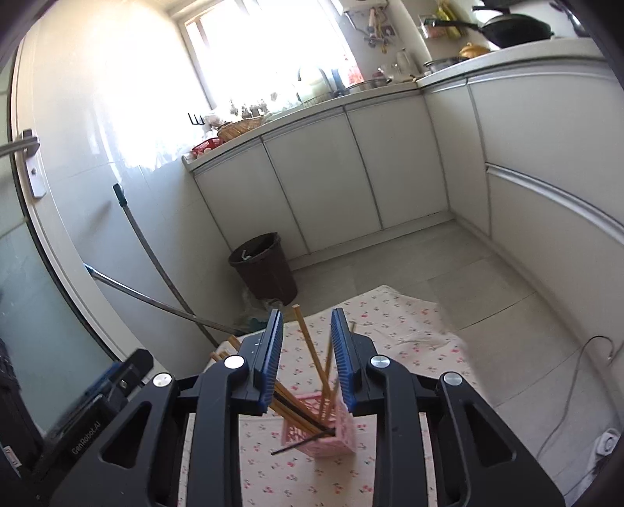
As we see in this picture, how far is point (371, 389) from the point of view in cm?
6.9

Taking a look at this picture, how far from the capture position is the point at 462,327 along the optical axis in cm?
64.0

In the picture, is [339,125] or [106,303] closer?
[106,303]

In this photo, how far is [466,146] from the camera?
2.392 ft

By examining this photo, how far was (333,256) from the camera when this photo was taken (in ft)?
4.238

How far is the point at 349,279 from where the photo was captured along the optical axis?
111.7 cm

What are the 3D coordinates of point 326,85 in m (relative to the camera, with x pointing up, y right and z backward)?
(1.044, 0.113, -1.180)

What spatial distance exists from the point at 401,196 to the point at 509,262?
2.035 feet

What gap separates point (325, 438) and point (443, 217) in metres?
1.260

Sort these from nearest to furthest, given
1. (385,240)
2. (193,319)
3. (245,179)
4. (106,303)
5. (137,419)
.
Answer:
(137,419) < (106,303) < (193,319) < (245,179) < (385,240)

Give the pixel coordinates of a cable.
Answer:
(573,382)

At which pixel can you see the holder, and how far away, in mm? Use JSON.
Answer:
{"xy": [324, 429], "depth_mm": 264}

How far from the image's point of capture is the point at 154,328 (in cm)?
61.8

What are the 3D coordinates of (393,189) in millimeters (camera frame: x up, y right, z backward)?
(335, 420, -1100)

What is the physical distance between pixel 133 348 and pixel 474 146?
4.041 feet

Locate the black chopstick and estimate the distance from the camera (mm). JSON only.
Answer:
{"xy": [300, 445], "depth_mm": 225}

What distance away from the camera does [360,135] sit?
98.0 cm

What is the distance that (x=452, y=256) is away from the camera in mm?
945

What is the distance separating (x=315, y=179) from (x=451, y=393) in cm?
110.9

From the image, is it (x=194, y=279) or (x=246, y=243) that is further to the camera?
(x=246, y=243)
